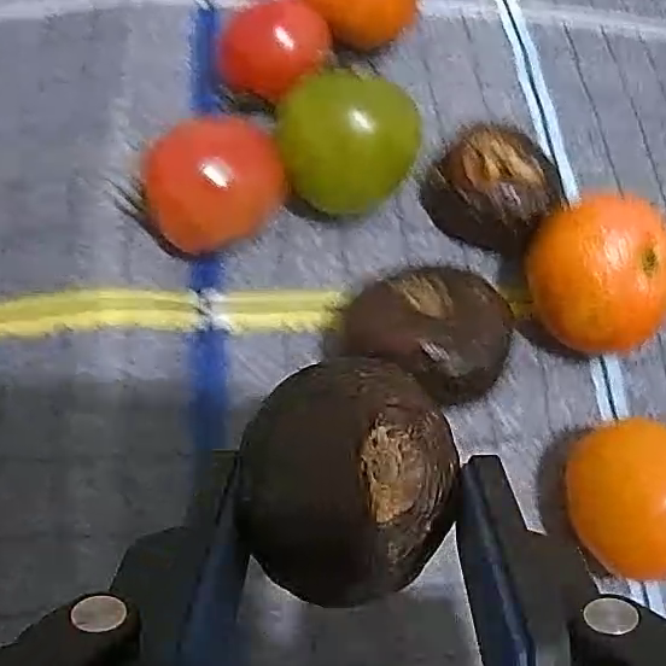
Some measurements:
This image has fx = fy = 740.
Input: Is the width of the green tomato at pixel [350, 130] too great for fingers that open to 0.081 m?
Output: no
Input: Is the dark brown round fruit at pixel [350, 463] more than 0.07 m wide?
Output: no
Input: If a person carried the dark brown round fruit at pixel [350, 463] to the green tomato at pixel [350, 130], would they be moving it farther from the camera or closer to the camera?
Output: farther
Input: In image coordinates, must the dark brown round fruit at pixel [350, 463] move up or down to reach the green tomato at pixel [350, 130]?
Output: up
